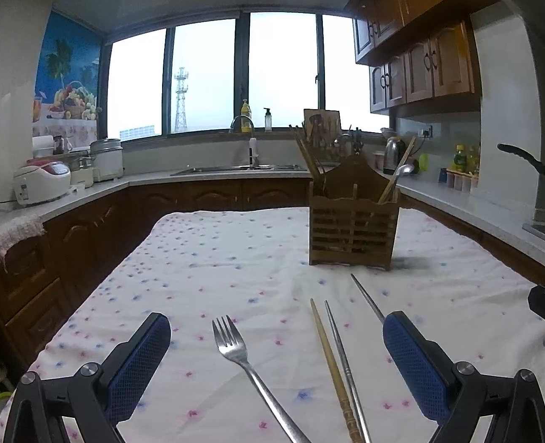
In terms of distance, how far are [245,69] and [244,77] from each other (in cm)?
6.7

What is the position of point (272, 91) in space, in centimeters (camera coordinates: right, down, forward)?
(0.2, -101.3, 186.2)

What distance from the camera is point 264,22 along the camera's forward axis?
1702mm

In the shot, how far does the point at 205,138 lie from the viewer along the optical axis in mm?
1899

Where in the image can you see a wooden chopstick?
(338, 385)

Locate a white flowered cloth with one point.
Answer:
[205, 271]

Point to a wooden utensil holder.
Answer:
(350, 227)

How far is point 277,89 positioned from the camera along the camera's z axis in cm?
185.6

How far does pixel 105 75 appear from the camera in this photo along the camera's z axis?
5.278ft

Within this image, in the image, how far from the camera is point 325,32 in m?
1.693

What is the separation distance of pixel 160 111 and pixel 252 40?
0.962m

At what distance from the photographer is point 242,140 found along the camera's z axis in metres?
1.891

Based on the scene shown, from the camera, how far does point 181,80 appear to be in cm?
187.8

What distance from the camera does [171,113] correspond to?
6.402 feet

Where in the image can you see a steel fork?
(264, 389)

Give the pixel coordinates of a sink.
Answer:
[239, 169]

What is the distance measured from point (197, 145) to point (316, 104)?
966 millimetres

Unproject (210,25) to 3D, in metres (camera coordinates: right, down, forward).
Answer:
(-0.519, -1.679, 1.734)

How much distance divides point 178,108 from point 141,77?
486mm
